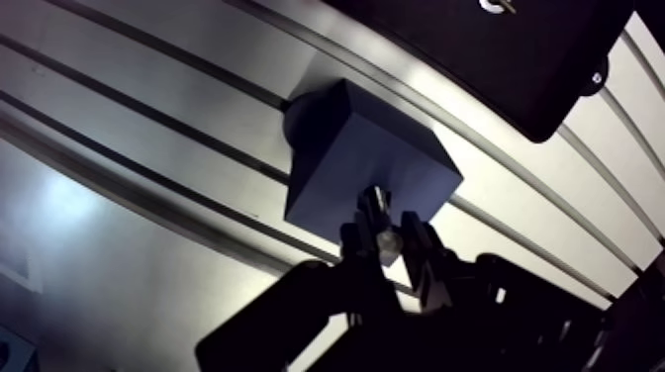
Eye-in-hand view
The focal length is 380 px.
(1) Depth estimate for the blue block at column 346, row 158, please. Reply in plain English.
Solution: The distance from the camera to the blue block at column 346, row 158 is 19.2 cm.
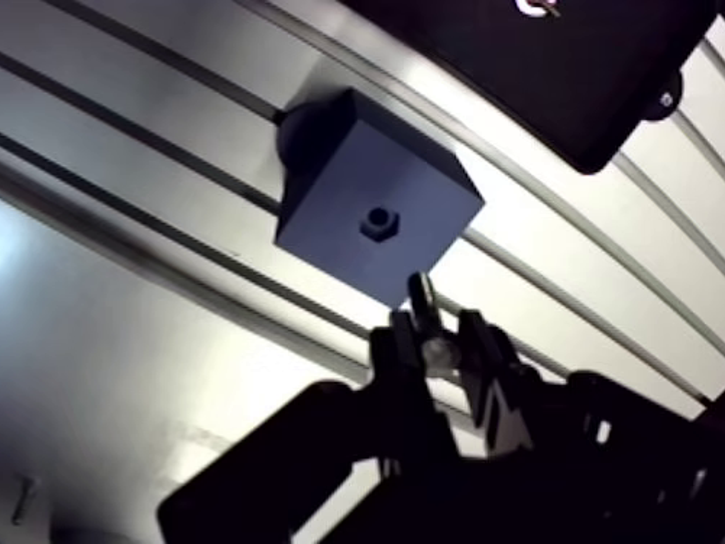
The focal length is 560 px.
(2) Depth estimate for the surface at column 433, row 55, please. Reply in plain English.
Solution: The distance from the camera to the surface at column 433, row 55 is 27.2 cm.
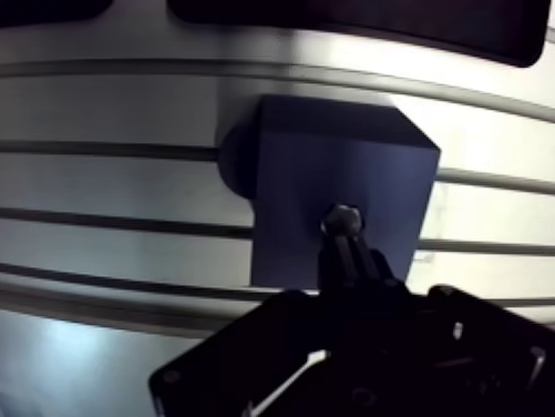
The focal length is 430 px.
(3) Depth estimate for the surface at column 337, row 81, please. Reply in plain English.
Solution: The distance from the camera to the surface at column 337, row 81 is 22.1 cm.
